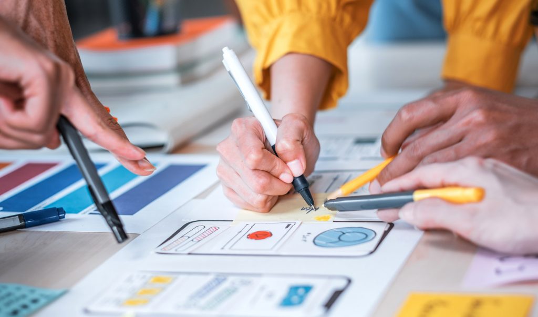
closer to camera: the black marker located at (404, 199) or the orange book located at (157, 48)? -> black marker
The yellow sticky note with writing located at (291, 211) — depth, in inches? Digits only. -> 30.1
Tell me the distance between the black marker located at (404, 199) and the blue marker cap located at (43, 216). Report lengths in inches. Digits only. -> 11.5
